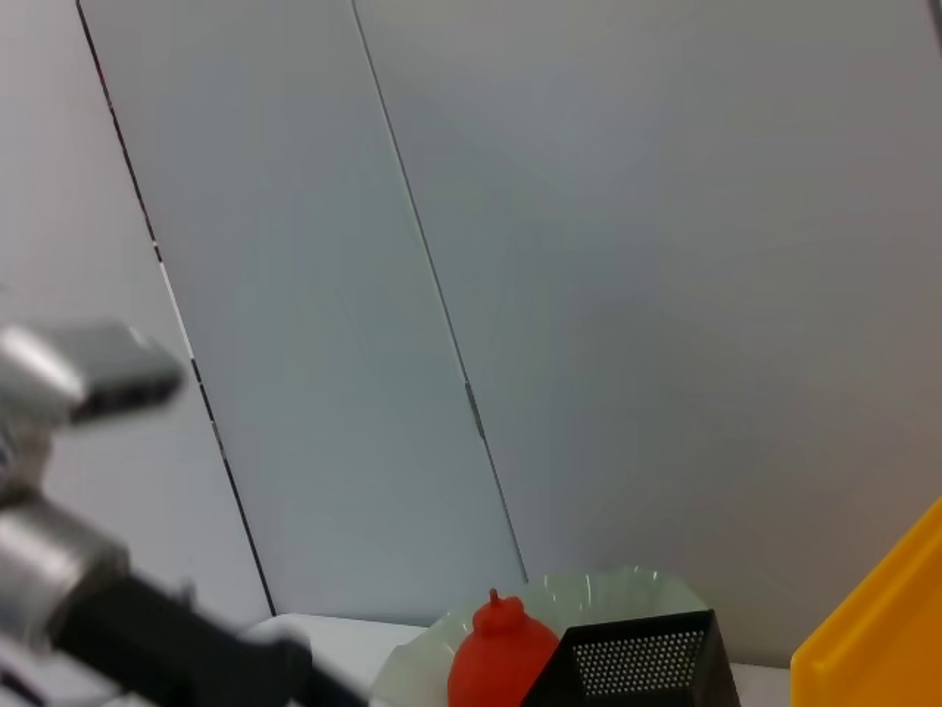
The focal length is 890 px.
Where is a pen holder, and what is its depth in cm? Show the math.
Location: (641, 663)
Edge pixels: (551, 658), (726, 658)
Size in pixels = 726 - 551 = 175 px
Physical size ≈ 7.6 cm
Distance from the camera = focal length * physical size / size in pixels = 890 * 7.6 / 175 = 38.7 cm
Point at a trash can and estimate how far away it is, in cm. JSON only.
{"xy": [883, 634], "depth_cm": 34.1}
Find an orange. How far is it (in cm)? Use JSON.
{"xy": [501, 659], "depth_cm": 55.6}
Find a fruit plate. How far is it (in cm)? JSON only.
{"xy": [626, 589], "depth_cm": 63.2}
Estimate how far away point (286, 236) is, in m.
0.834
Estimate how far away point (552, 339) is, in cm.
64.5
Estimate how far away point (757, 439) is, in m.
0.553
